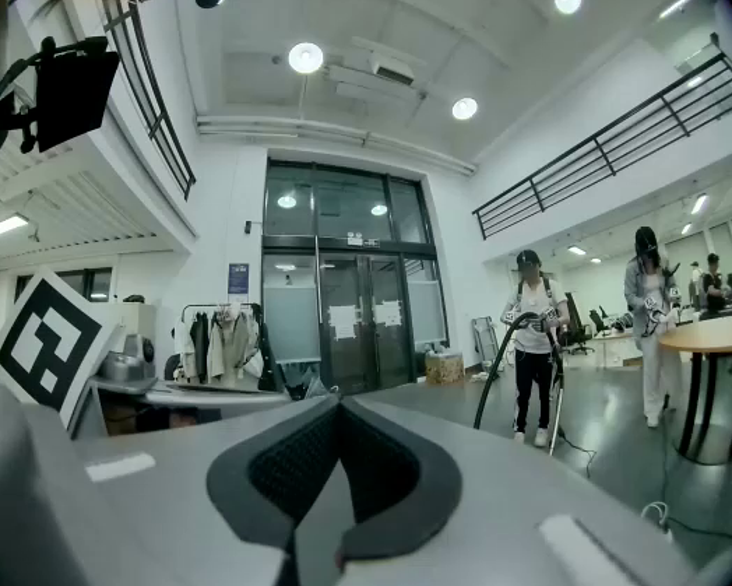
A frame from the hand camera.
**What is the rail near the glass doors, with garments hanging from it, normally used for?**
It is used for hanging up coats and other clothes.

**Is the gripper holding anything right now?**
No, there is nothing between its dark fingers.

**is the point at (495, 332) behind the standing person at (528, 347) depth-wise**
Yes

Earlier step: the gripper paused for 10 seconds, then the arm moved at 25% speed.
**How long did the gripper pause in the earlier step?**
10 seconds

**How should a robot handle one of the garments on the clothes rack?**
Grip it gently by its hanger or shoulder and lift it clear of the rail so the fabric doesn't snag.

